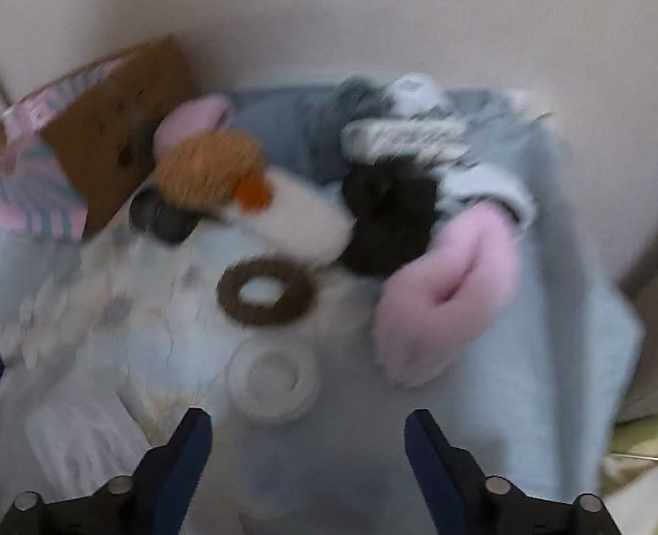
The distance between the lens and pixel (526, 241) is 185 millimetres.
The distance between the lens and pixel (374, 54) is 269 millimetres.
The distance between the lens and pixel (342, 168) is 223 millimetres.
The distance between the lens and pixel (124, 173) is 243 millimetres.
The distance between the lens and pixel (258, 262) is 192 millimetres.
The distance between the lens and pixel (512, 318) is 157 millimetres.
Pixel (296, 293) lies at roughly 177 millimetres from the camera.
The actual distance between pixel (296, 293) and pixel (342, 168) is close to 94 millimetres.
